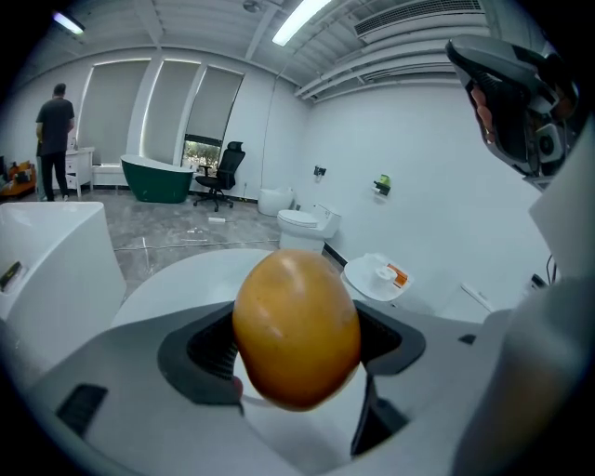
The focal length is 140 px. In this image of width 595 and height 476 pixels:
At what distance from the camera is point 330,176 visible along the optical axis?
6.596 feet

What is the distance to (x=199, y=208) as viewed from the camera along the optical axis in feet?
6.270

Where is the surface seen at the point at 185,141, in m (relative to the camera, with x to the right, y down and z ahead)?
(-2.075, -1.743, 1.897)

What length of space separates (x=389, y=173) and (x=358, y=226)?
0.697 m

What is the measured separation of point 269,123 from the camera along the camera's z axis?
2308 millimetres

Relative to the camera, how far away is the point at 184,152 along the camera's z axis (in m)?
1.980

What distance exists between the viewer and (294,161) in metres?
2.881

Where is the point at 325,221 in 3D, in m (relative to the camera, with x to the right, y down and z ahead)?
(0.325, -0.158, 1.580)

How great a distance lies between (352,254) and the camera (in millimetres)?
1667

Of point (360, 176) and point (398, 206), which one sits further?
point (360, 176)

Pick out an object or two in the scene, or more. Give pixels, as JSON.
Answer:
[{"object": "round white table", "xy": [178, 280]}]

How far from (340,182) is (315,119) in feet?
5.440

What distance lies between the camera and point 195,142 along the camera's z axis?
1999 millimetres

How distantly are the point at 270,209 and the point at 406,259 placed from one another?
7.117 feet

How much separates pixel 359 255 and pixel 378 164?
1.095 m

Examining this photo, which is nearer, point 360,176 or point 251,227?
point 360,176

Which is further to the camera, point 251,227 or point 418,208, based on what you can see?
point 251,227

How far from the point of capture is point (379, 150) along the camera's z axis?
1355 millimetres
